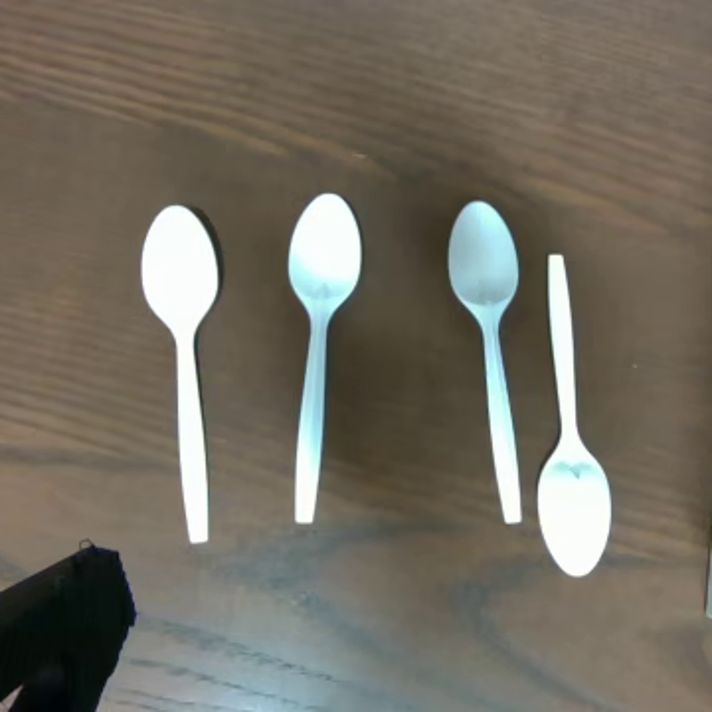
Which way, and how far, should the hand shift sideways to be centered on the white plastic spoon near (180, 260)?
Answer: left 12.2 centimeters
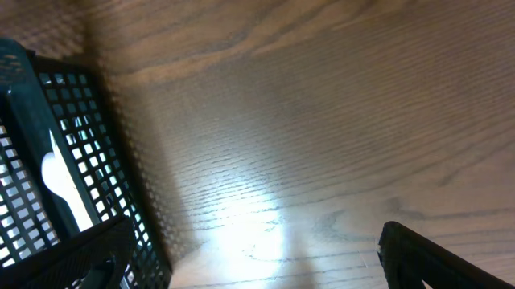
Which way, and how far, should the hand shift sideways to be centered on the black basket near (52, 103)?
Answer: left 15.2 centimeters
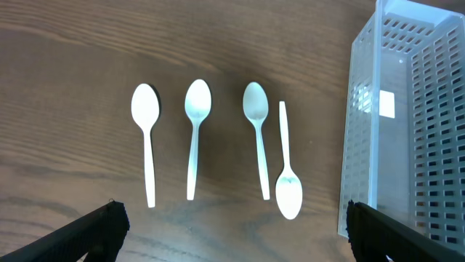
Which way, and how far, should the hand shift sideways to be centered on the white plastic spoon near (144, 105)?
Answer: left 12.7 centimeters
